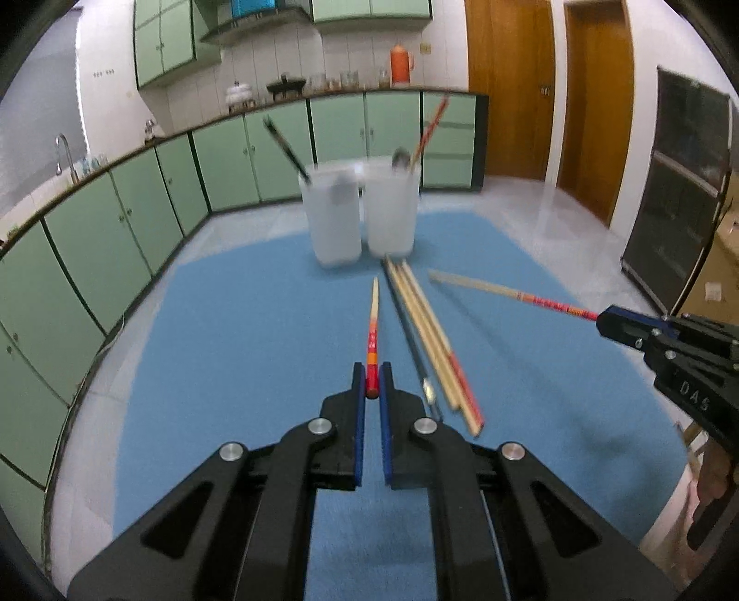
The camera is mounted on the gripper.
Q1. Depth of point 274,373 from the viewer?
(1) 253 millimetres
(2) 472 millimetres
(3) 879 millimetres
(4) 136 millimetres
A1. (1) 253 millimetres

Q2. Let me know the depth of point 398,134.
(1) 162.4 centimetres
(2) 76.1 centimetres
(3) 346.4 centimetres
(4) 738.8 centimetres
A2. (1) 162.4 centimetres

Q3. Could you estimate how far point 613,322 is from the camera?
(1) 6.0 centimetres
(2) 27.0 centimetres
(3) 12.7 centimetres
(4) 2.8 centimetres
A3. (3) 12.7 centimetres

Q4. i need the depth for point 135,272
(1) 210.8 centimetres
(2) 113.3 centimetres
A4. (2) 113.3 centimetres

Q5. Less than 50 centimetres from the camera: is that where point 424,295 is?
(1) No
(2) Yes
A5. (2) Yes

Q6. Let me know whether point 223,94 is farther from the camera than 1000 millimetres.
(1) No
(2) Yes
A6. (2) Yes

